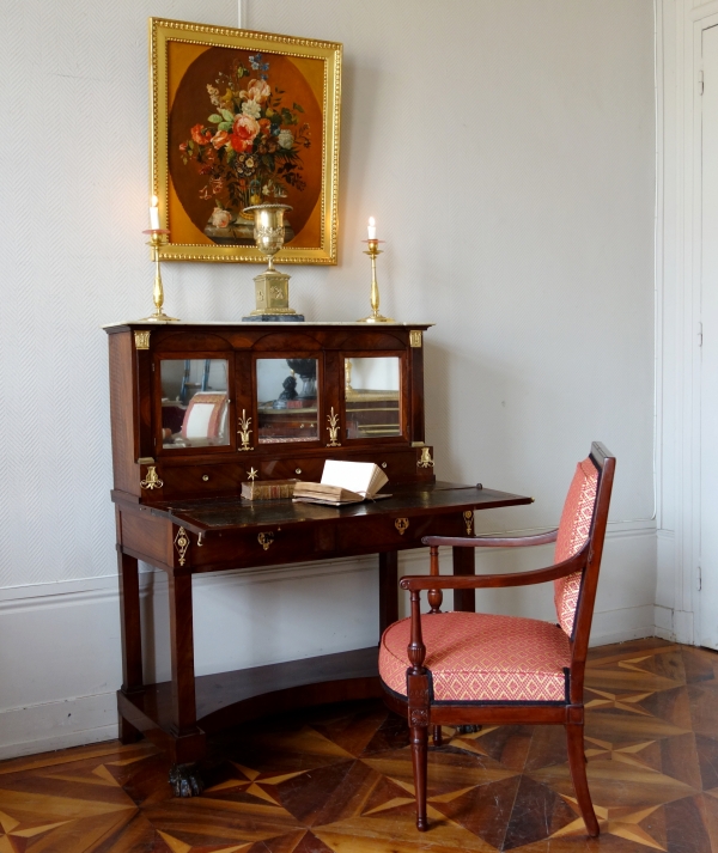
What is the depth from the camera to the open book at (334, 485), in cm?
330.1
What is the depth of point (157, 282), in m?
3.432
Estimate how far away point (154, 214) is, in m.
3.422
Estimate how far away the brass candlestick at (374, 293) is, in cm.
382.4
